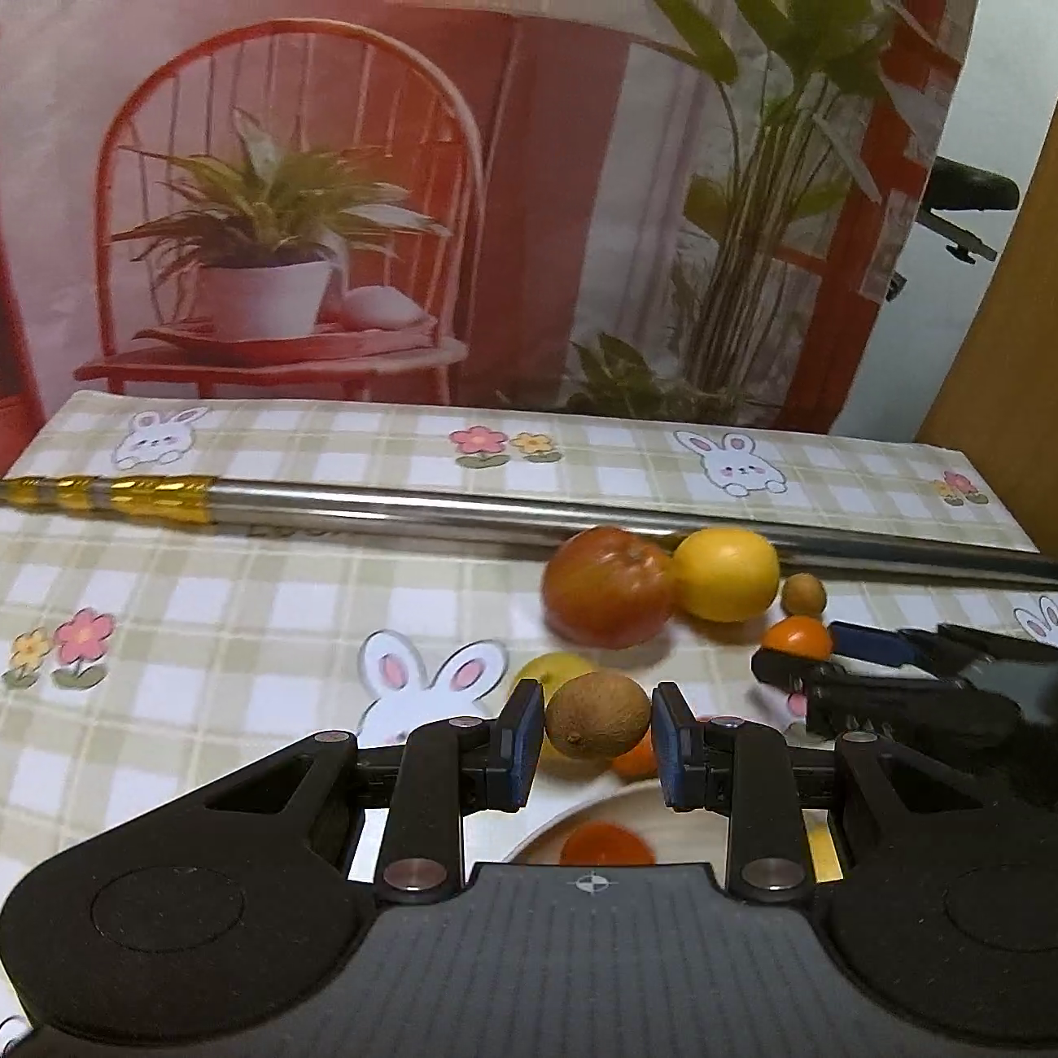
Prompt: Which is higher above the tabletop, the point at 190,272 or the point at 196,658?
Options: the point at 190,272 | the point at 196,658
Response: the point at 190,272

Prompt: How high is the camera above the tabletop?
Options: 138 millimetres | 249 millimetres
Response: 249 millimetres

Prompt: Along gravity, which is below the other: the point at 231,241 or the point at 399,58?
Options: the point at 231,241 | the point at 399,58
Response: the point at 231,241

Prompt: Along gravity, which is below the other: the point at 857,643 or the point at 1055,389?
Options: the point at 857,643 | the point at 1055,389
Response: the point at 857,643

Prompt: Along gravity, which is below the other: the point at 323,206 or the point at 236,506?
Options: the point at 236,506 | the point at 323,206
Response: the point at 236,506

